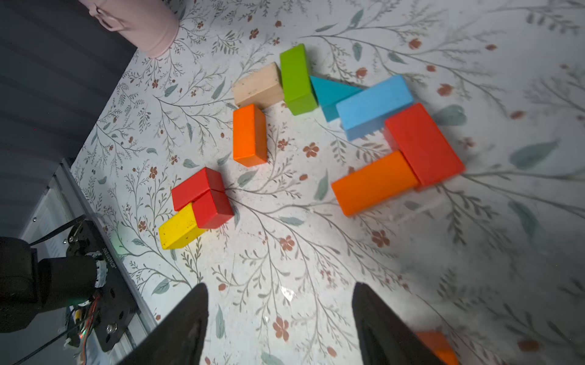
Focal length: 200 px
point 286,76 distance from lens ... 8.7 in.
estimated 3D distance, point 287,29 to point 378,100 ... 6.9 in.
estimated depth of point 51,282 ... 10.0 in.
